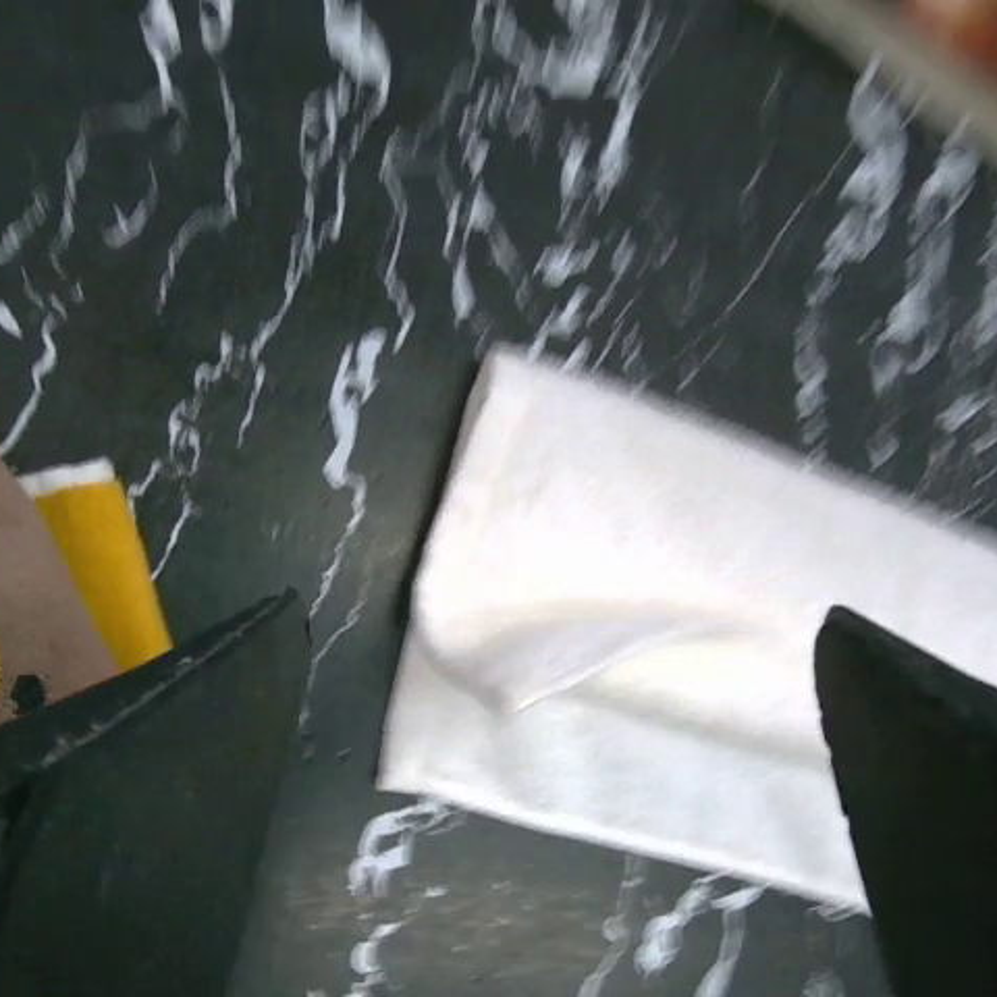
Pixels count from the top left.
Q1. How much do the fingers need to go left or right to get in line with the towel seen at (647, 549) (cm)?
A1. right 3.0

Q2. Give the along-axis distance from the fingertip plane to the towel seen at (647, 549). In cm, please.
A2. 11.7

